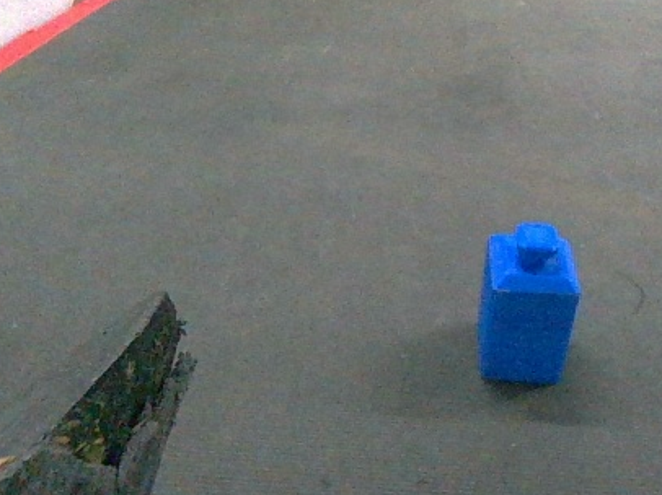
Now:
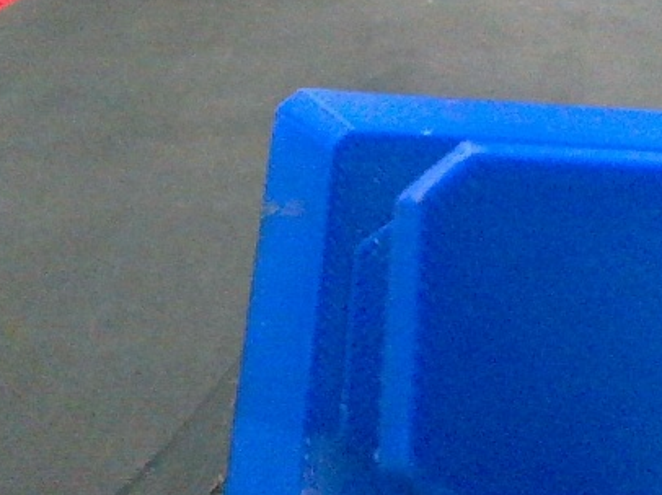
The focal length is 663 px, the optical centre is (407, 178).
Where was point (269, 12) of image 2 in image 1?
[366, 7]
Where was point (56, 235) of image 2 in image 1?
[184, 201]
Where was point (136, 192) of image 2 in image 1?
[253, 168]
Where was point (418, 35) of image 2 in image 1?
[511, 35]
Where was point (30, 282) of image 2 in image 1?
[164, 242]
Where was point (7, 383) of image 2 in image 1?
hidden
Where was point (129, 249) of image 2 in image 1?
[251, 219]
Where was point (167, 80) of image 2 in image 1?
[274, 67]
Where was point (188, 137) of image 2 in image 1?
[297, 120]
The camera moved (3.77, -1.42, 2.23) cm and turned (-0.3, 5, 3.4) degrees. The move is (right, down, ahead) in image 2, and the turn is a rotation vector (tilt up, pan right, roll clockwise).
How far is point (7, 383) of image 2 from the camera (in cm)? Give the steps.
Same point in image 1: hidden, so can't triangulate
Estimated depth ≈ 36.4 cm
